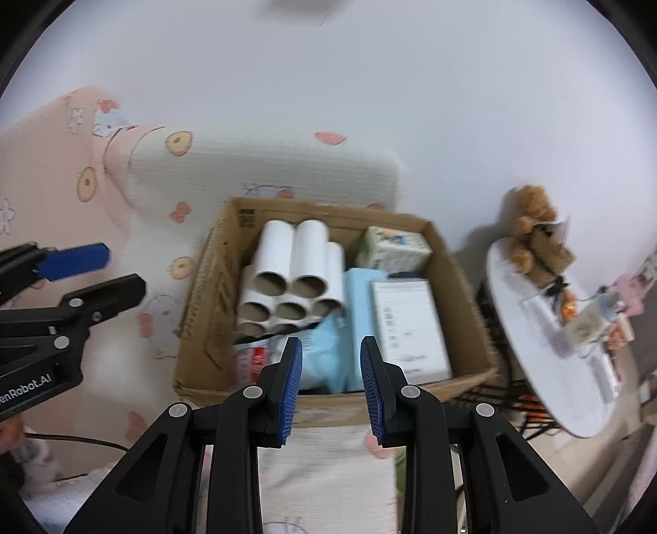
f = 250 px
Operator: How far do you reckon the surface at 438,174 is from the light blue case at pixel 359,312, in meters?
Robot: 0.386 m.
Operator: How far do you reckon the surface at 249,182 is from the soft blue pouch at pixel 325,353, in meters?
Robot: 0.311 m.
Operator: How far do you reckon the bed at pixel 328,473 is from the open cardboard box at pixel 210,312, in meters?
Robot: 0.260 m.
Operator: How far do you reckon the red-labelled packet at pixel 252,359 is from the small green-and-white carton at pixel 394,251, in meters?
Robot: 0.221 m.
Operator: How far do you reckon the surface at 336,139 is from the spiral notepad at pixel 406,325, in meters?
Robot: 0.290 m.
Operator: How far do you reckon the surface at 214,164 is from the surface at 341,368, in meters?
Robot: 0.385 m.
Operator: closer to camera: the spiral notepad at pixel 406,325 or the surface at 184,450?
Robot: The surface at 184,450.
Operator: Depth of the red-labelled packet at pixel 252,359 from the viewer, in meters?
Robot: 0.261 m.
